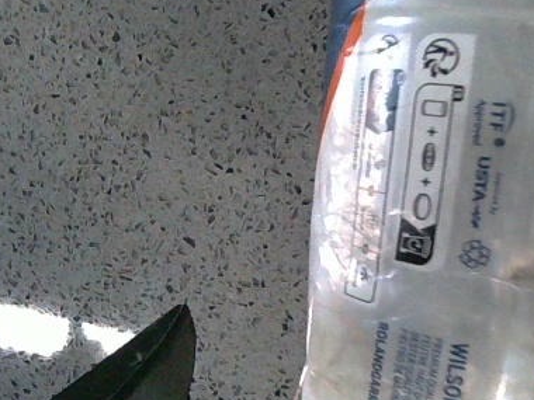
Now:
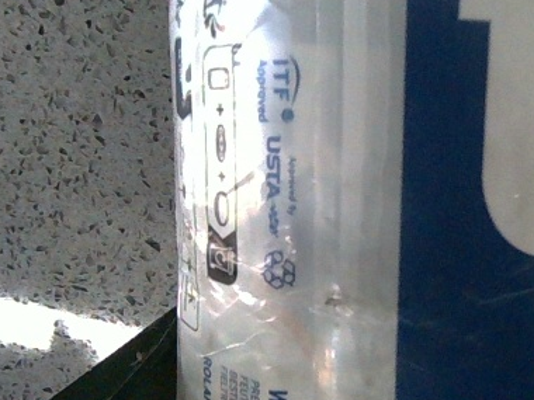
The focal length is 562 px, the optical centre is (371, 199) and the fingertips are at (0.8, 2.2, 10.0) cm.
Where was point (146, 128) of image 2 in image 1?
[186, 144]
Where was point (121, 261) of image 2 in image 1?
[161, 255]
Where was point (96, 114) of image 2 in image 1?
[144, 131]
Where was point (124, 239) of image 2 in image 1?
[164, 236]
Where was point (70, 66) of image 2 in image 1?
[123, 91]
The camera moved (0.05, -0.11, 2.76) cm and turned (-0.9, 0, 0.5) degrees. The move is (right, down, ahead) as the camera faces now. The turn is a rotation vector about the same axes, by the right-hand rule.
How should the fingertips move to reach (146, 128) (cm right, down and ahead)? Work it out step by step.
Same point in image 1: (186, 144)
Lens distortion: small
With the camera's turn undone = (186, 144) rotated by (0.9, 0, -0.5) degrees = (185, 137)
Parallax in x = 185 - 146 = 39 px
Pixels from centre = 185 - 371 = -186 px
Depth = (focal length × move right - pixels from centre × move ahead) / parallax = (562 × 0.05 - (-186) × 2.76) / 39 = (28.1 - (-513.36)) / 39 = 541.46 / 39 = 13.9 cm
Right of the camera = (x - centre x) × depth / focal length = (146 - 371) × 13.9 / 562 = -5.6 cm
Down from the camera = (y - centre y) × depth / focal length = (128 - 199) × 13.9 / 562 = -1.8 cm
From the fingertips = (right, down, depth) - fingertips = (-5.6, -1.8, 13.9) - (0.8, 2.2, 10.0) = (-6.4, -4.0, 3.9) cm
Between the fingers? no
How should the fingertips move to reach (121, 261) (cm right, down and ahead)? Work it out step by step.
Same point in image 1: (161, 255)
Lens distortion: small
With the camera's turn undone = (161, 255) rotated by (0.9, 0, -0.5) degrees = (162, 248)
Parallax in x = 162 - 121 = 41 px
Pixels from centre = 162 - 371 = -209 px
Depth = (focal length × move right - pixels from centre × move ahead) / parallax = (562 × 0.05 - (-209) × 2.76) / 41 = (28.1 - (-576.84)) / 41 = 604.94 / 41 = 14.8 cm
Right of the camera = (x - centre x) × depth / focal length = (121 - 371) × 14.8 / 562 = -6.6 cm
Down from the camera = (y - centre y) × depth / focal length = (261 - 199) × 14.8 / 562 = 1.6 cm
From the fingertips = (right, down, depth) - fingertips = (-6.6, 1.6, 14.8) - (0.8, 2.2, 10.0) = (-7.4, -0.6, 4.8) cm
Between the fingers? no
